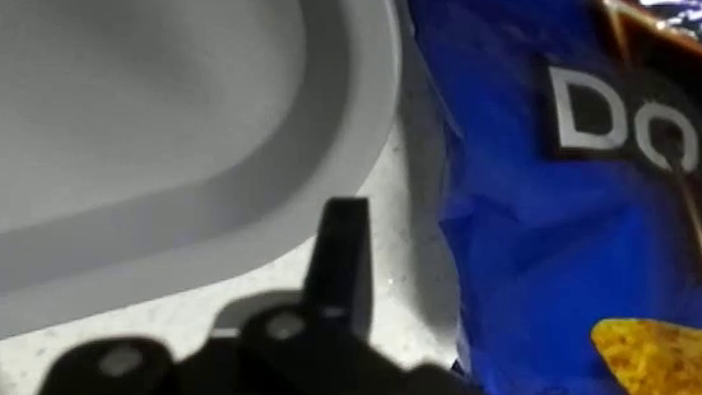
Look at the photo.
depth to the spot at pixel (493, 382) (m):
0.230
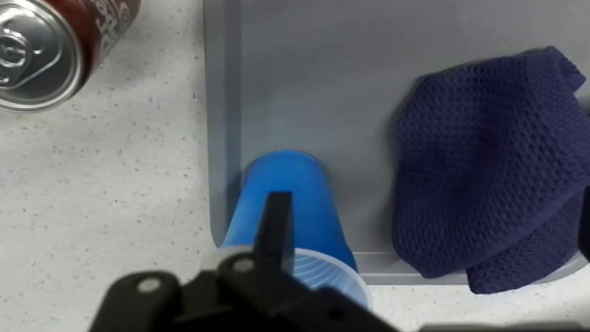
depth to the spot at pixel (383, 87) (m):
0.343
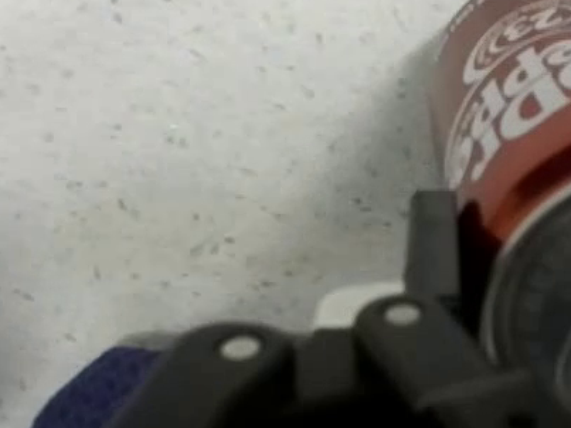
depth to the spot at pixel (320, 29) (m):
0.263
